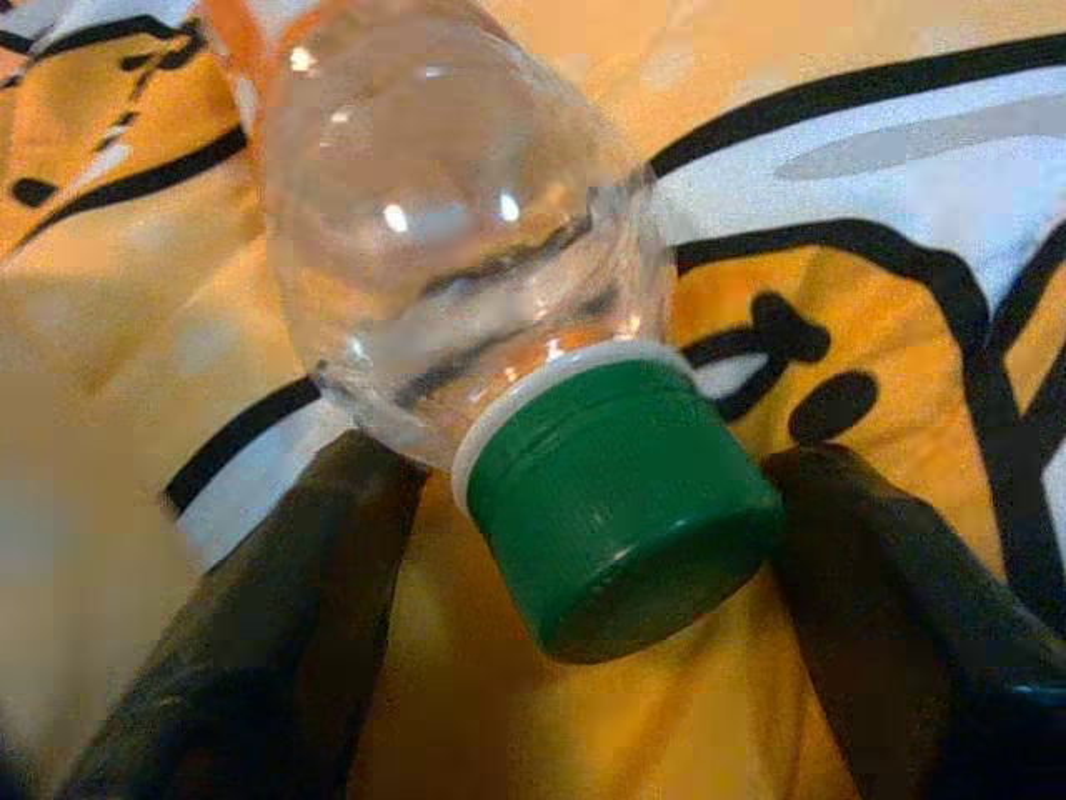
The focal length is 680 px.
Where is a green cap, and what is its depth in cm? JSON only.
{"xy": [622, 504], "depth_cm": 6.6}
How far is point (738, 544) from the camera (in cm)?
7.2
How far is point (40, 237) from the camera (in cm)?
14.4
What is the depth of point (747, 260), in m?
0.107
